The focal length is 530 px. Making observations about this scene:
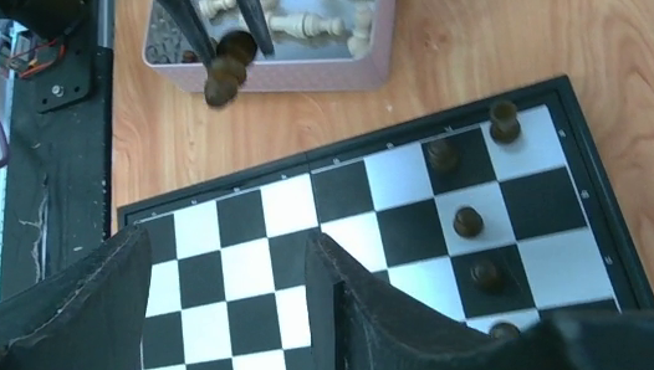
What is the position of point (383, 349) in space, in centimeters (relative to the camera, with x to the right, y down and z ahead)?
(0.7, 2.1, 6.9)

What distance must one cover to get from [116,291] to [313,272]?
0.145 ft

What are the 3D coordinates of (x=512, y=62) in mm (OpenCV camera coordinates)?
(115, -77, 354)

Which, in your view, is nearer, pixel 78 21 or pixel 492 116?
pixel 492 116

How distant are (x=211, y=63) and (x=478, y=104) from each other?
187mm

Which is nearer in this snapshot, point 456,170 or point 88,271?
point 88,271

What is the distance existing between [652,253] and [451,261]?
3.91 inches

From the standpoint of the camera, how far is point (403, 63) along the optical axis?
378 mm

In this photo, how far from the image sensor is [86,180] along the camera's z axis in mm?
440

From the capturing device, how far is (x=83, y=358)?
0.084m

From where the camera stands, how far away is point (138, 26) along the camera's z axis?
469mm

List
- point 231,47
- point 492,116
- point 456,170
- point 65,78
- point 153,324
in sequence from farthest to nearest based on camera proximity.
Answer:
point 65,78
point 153,324
point 456,170
point 492,116
point 231,47

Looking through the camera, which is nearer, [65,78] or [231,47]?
[231,47]

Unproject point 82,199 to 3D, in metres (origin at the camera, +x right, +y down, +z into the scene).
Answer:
(-0.211, 0.013, 0.436)

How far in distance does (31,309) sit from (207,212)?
11.50 inches

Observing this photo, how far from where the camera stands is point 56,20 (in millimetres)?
464

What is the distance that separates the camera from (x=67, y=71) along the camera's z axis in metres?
0.474

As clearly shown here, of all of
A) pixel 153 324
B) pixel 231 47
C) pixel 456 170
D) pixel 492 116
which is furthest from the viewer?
pixel 153 324

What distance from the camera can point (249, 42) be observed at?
21.0cm

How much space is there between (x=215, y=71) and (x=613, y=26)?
26.2 cm

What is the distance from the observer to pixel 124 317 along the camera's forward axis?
0.111m

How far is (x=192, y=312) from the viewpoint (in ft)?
1.162

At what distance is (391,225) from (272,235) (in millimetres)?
77
